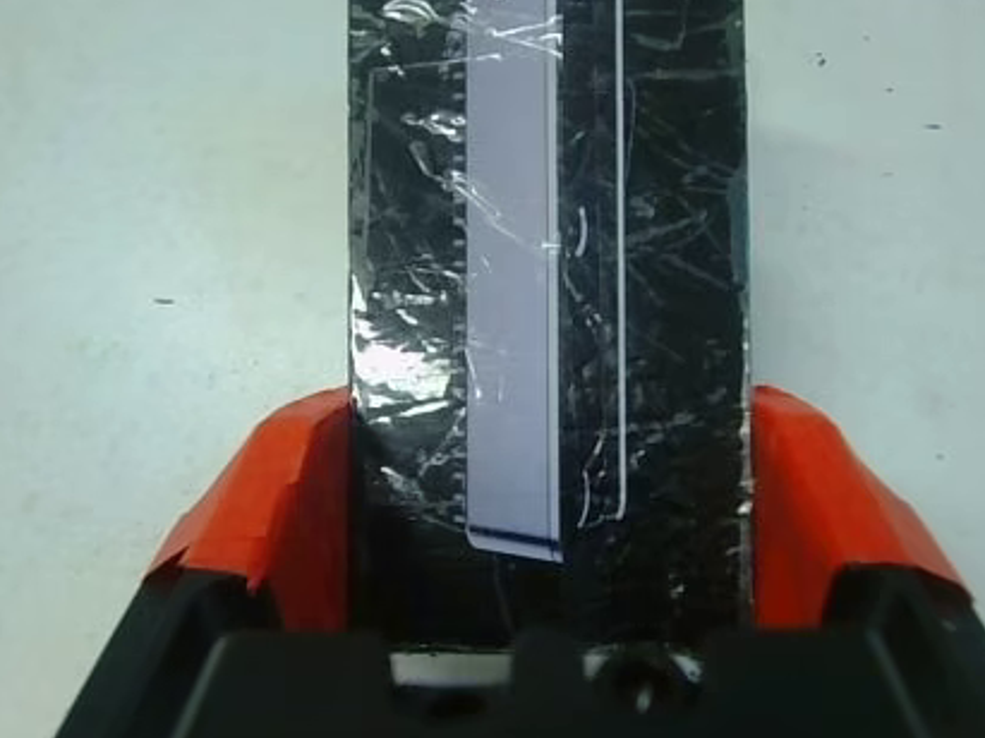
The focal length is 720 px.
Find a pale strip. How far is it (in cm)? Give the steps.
Location: (509, 233)
Edges: (467, 236), (560, 235)
Span in the image = √((560 - 467)² + (236 - 235)²) = 93 px
Real span ≈ 1.4 cm
Distance from the camera = focal length × real span / span in the image = 720 × 1.4 / 93 = 10.8 cm
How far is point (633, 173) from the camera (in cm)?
10.8
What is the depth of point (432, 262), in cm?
11.1
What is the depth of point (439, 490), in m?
0.11
